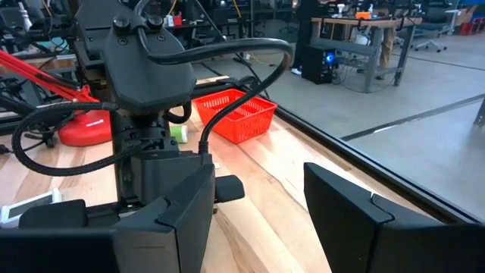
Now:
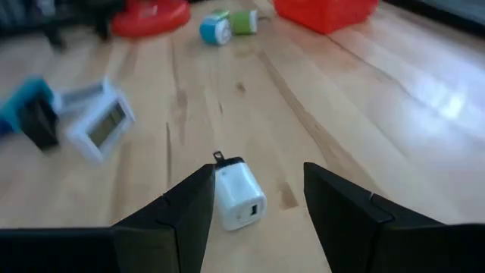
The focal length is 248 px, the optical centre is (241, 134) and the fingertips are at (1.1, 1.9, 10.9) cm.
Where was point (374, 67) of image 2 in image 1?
[266, 170]
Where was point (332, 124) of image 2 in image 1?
[236, 219]
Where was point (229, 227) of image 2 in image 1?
out of view
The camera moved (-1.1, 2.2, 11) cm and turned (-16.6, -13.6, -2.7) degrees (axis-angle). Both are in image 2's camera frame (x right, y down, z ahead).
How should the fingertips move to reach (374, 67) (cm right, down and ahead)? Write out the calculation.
In image 1: (266, 170)
Lens distortion: small
Without the rotation = (266, 170) rotated by (16.6, 13.6, 2.7) degrees = (328, 100)
Parallax in x = 328 - 374 = -46 px
Pixels from centre = 328 - 241 = 87 px
Depth = (focal length * move right - pixels from centre * move ahead) / parallax = (248 * (-1.1) - 87 * 11) / (-46) = (-272.8 - 957) / (-46) = -1229.8 / (-46) = 26.7 cm
Right of the camera ≈ 14.5 cm
Down from the camera ≈ -7.3 cm
Offset = (right, down, depth) - fingertips = (14.5, -7.3, 26.7) - (1.1, 1.9, 10.9) = (13.4, -9.2, 15.8) cm
Is that point where the fingertips would close? no
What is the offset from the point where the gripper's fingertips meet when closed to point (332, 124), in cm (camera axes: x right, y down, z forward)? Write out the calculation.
In image 1: (236, 219)
Lens distortion: small
Without the rotation = (236, 219) rotated by (16.6, 13.6, 2.7) degrees = (293, 146)
Parallax in x = 293 - 332 = -39 px
Pixels from centre = 293 - 241 = 52 px
Depth = (focal length * move right - pixels from centre * move ahead) / parallax = (248 * (-1.1) - 52 * 11) / (-39) = (-272.8 - 572) / (-39) = -844.8 / (-39) = 21.7 cm
Right of the camera = (x - centre x) * depth / focal length = (332 - 241) * 21.7 / 248 = 8.0 cm
Down from the camera = (y - centre y) * depth / focal length = (124 - 134) * 21.7 / 248 = -0.9 cm
Offset = (right, down, depth) - fingertips = (8.0, -0.9, 21.7) - (1.1, 1.9, 10.9) = (6.9, -2.8, 10.8) cm
Is that point where the fingertips would close? no
